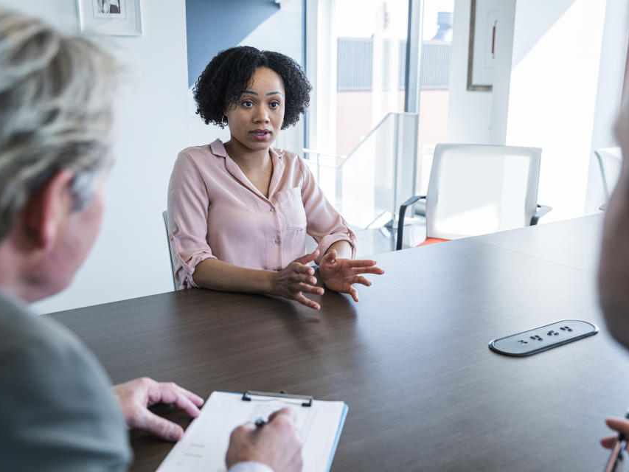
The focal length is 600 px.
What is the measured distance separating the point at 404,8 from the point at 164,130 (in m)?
2.94

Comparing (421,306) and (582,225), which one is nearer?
(421,306)

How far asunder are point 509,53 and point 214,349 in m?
3.68

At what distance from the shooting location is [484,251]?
2.13 metres

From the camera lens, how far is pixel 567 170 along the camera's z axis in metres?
4.42

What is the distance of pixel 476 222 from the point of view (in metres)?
3.21

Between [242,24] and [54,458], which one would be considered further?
[242,24]

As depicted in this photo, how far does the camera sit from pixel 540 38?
13.9 ft

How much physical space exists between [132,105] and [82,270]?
2.93 ft

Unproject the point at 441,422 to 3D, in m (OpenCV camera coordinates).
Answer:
(0.22, 0.33, 1.06)

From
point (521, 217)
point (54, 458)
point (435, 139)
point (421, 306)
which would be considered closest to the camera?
point (54, 458)

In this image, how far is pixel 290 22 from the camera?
606 centimetres

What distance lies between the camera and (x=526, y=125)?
174 inches

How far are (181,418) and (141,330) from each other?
0.39 m

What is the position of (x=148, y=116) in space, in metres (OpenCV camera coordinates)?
(-0.89, -0.64, 3.20)

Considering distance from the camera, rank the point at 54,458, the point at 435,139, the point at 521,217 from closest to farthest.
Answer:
the point at 54,458 → the point at 521,217 → the point at 435,139

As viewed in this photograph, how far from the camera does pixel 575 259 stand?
6.71 feet

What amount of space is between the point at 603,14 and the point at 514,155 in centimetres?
183

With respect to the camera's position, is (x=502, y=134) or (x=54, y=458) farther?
(x=502, y=134)

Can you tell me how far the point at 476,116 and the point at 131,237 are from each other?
2.92 meters

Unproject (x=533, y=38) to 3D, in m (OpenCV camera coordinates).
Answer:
(1.55, -1.39, 4.24)

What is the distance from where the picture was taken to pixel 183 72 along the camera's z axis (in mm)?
3244

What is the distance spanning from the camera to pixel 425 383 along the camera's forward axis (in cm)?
120
